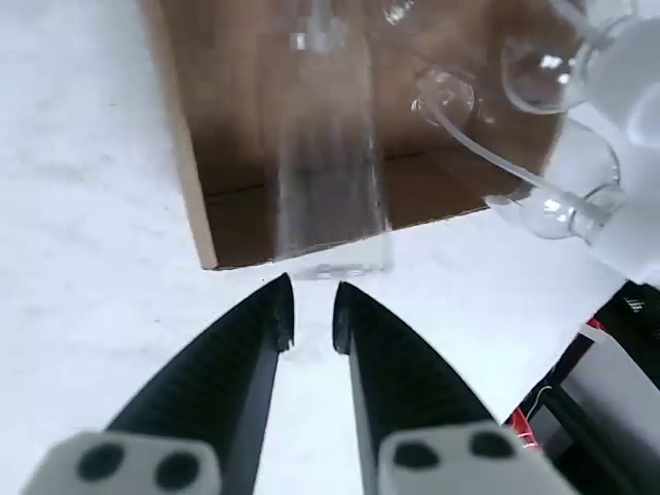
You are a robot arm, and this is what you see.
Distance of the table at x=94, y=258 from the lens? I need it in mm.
197
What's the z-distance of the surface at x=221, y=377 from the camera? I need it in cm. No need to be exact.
10
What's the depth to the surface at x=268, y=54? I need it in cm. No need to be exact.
18
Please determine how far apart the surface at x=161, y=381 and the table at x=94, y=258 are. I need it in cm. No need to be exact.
12
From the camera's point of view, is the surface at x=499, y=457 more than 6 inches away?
No.
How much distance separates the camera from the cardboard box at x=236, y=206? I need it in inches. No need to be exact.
8
